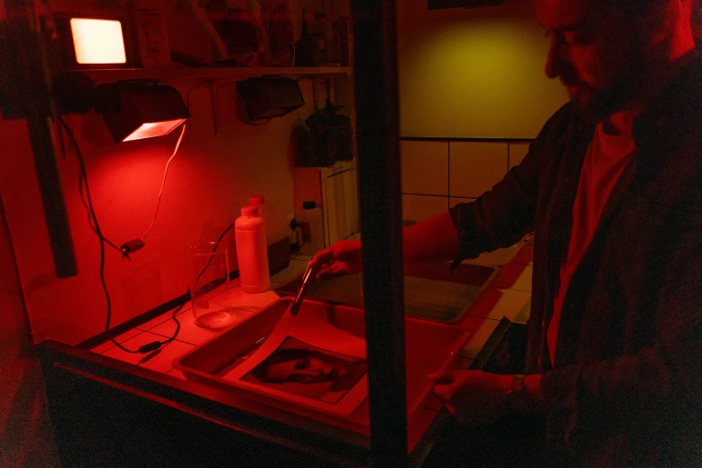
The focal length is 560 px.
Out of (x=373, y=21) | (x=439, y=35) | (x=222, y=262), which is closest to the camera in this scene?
(x=373, y=21)

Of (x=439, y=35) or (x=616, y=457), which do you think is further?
(x=439, y=35)

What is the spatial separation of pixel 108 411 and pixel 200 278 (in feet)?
1.73

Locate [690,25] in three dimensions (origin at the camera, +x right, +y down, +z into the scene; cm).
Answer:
(53, -32, 87)

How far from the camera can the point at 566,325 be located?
0.97 metres

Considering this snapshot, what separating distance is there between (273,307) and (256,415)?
555 mm

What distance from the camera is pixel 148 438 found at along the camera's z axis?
3.32 feet

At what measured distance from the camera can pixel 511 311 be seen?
4.39 feet

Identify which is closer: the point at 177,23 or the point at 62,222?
the point at 62,222

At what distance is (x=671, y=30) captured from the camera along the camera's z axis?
823 millimetres

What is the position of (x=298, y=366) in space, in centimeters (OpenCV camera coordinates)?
(-11, 27, 116)

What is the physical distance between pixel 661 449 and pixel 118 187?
3.94ft

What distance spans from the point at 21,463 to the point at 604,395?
115 centimetres

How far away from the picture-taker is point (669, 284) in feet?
2.60

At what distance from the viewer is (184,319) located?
4.60 feet

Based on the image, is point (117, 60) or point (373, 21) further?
point (117, 60)

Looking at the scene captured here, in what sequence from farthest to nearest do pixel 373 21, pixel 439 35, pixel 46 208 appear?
pixel 439 35 → pixel 46 208 → pixel 373 21

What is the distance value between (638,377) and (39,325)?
1131 mm

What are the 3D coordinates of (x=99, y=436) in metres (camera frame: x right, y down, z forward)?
(-0.50, 0.40, 1.12)

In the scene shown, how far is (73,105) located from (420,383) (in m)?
0.90

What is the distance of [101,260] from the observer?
4.19 ft

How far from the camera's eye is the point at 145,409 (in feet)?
3.20

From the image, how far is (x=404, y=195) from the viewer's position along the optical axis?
219 centimetres
